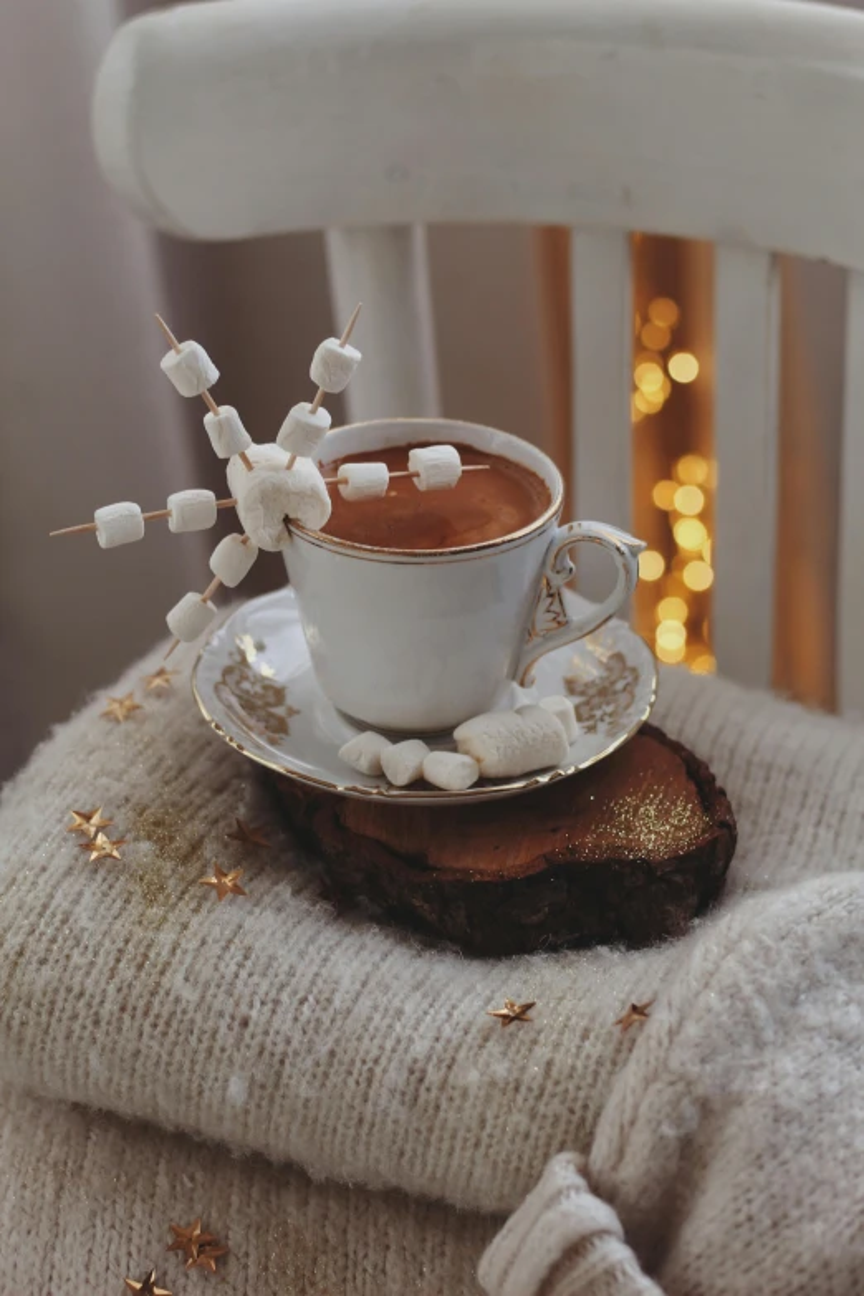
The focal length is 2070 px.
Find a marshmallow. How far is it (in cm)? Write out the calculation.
Location: (513, 742)
Edge pixels: (457, 744), (566, 740)
Apparent size = √((566 − 457)² + (744 − 740)²) = 109 px
True size ≈ 3.5 cm
Distance from the camera = focal length × true size / apparent size = 2070 × 3.5 / 109 = 66.5 cm
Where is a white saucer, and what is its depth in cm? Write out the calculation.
Location: (312, 730)
Edge pixels: (196, 697), (649, 710)
Apparent size = √((649 − 196)² + (710 − 697)²) = 453 px
True size ≈ 15.5 cm
Distance from the camera = focal length × true size / apparent size = 2070 × 15.5 / 453 = 70.8 cm
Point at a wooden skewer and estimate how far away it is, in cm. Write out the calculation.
Location: (144, 515)
Edge pixels: (48, 533), (235, 500)
Apparent size = √((235 − 48)² + (533 − 500)²) = 190 px
True size ≈ 5.8 cm
Distance from the camera = focal length × true size / apparent size = 2070 × 5.8 / 190 = 63.2 cm
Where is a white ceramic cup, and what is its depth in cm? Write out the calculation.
Location: (441, 598)
Edge pixels: (312, 654), (616, 528)
Apparent size = √((616 − 312)² + (654 − 528)²) = 329 px
True size ≈ 10.5 cm
Distance from the camera = focal length × true size / apparent size = 2070 × 10.5 / 329 = 66.1 cm
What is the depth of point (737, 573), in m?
0.816
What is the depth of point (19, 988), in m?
0.627
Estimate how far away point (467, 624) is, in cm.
65.1
